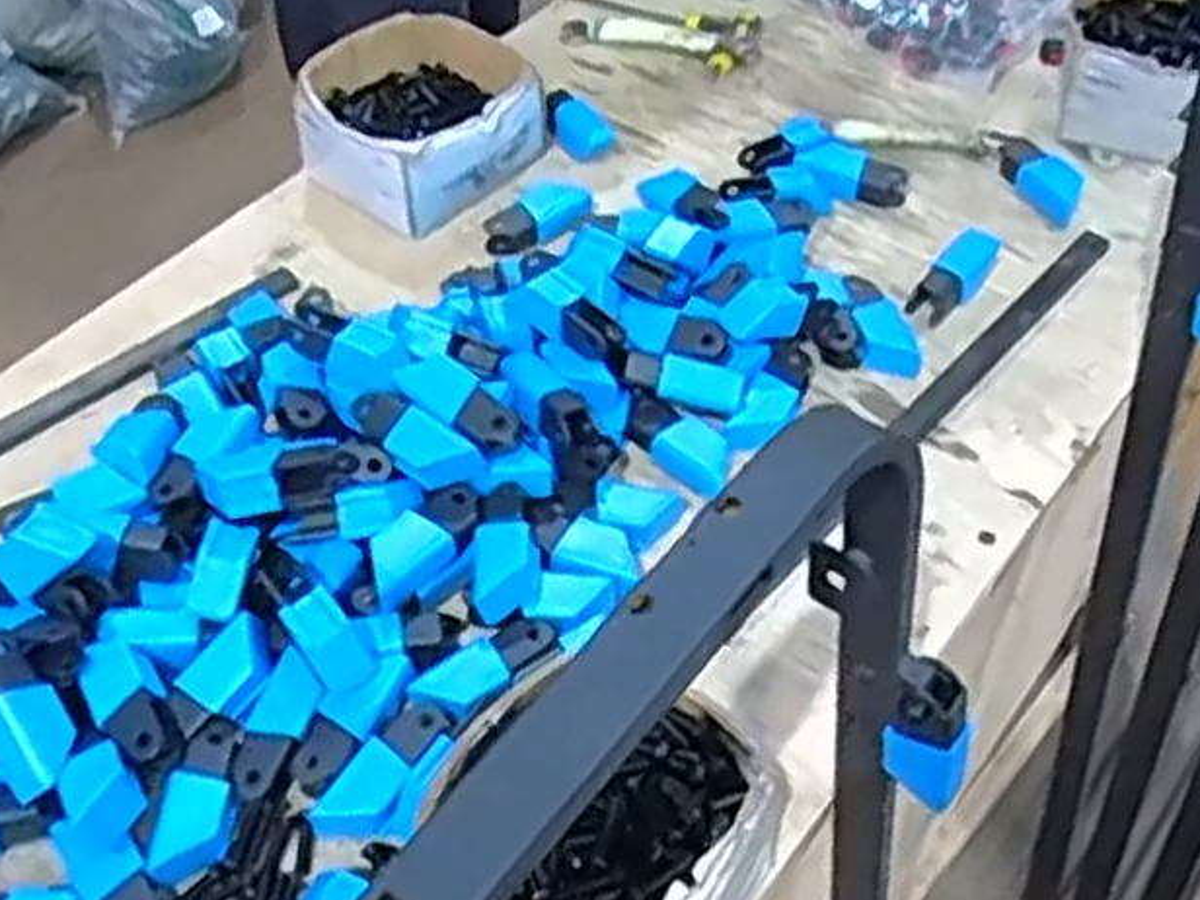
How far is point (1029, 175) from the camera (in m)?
1.038
